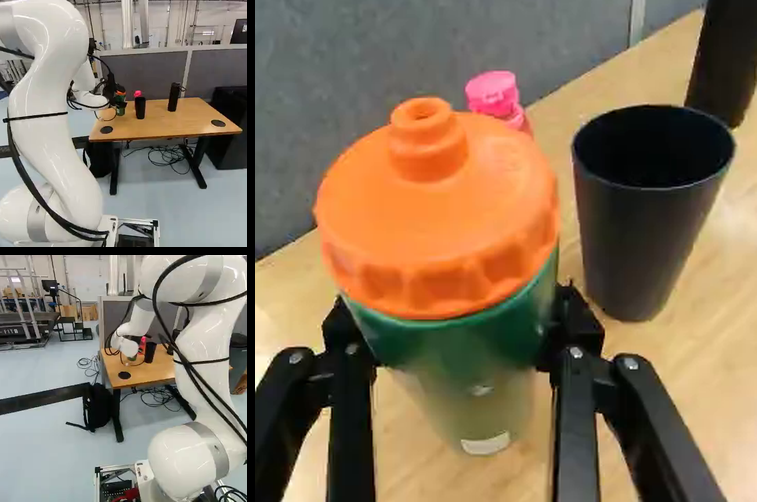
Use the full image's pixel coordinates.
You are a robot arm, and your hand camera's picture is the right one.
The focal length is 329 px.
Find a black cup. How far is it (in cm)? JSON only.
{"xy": [650, 212], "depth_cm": 18.6}
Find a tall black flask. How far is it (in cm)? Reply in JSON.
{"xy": [739, 18], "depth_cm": 34.6}
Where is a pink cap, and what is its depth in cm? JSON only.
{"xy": [493, 93], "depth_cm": 29.9}
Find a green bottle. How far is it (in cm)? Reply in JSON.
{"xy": [470, 342], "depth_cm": 8.5}
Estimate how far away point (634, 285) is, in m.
0.244
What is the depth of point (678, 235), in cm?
20.0
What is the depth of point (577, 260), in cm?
34.7
